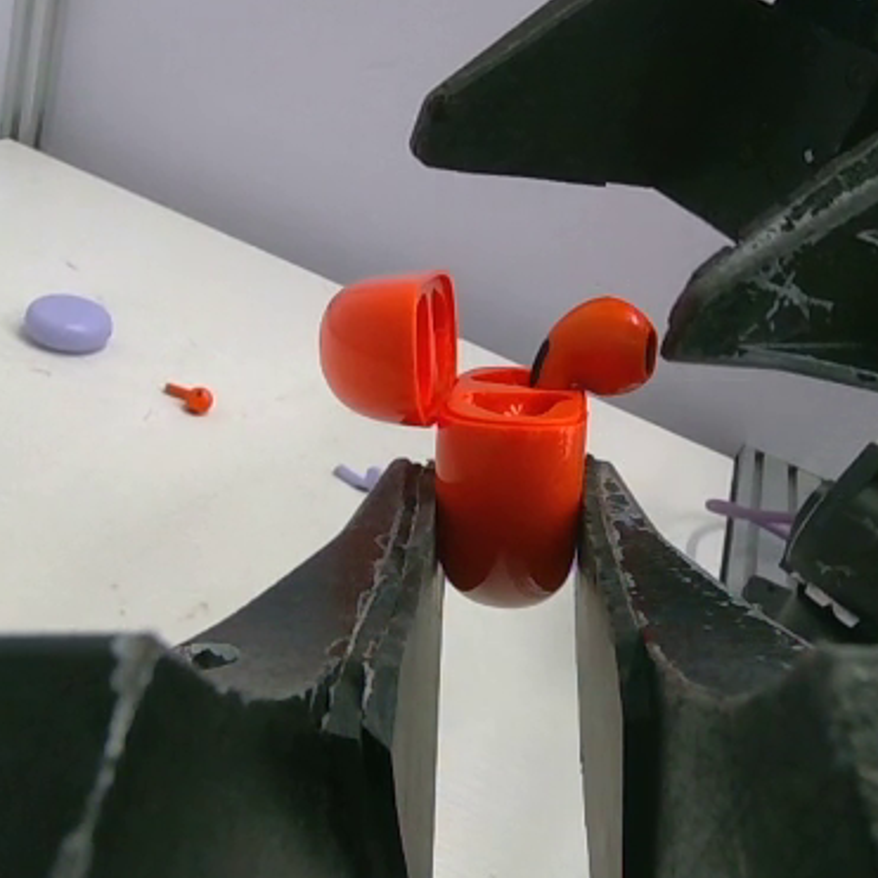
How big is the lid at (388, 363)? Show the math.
Actual size: about 1.9 cm
Endpoints: (388, 278), (388, 420)
Size in the image = 420 - 278 = 142 px
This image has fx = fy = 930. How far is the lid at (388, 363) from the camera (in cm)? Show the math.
Distance = focal length * actual size / size in the image = 930 * 1.9 / 142 = 12.4 cm
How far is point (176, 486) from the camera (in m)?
0.488
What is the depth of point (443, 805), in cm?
37.1
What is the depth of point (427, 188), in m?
0.792
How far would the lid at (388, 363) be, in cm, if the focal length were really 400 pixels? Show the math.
Distance = focal length * actual size / size in the image = 400 * 1.9 / 142 = 5.4 cm
